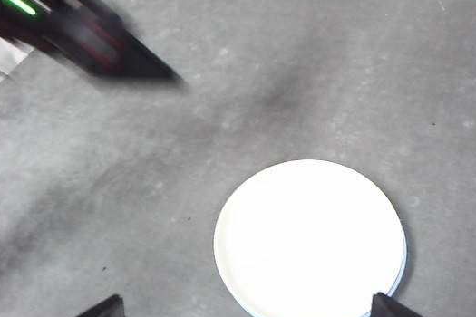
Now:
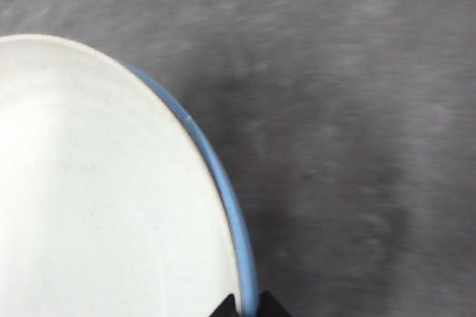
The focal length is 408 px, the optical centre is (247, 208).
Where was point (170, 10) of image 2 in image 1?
[300, 112]
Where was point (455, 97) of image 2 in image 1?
[422, 195]
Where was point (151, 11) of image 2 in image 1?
[289, 108]
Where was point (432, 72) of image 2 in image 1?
[416, 183]
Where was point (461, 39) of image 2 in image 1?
[431, 174]
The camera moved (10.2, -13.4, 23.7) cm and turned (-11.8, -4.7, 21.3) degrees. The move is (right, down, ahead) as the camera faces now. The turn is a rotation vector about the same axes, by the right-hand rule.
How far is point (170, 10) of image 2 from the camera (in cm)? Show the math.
Match in image 1: (300, 112)
Lens distortion: small
Corrected for the turn = (300, 112) rotated by (11.8, 4.7, -21.3) degrees = (281, -3)
Parallax in x = 281 - 170 = 111 px
Pixels from centre = 281 - 247 = 34 px
Depth = (focal length * move right - pixels from centre * move ahead) / parallax = (408 * 10.2 - 34 * 23.7) / 111 = (4161.6 - 805.8) / 111 = 3355.8 / 111 = 30.2 cm
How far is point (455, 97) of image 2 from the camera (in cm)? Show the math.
Match in image 1: (422, 195)
Lens distortion: small
Corrected for the turn = (422, 195) rotated by (11.8, 4.7, -21.3) degrees = (437, 33)
Parallax in y = 33 - 97 = -64 px
Pixels from centre = 33 - 208 = -175 px
Depth = (focal length * move down - pixels from centre * move ahead) / parallax = (408 * (-13.4) - (-175) * 23.7) / (-64) = (-5467.2 - (-4147.5)) / (-64) = -1319.7 / (-64) = 20.6 cm
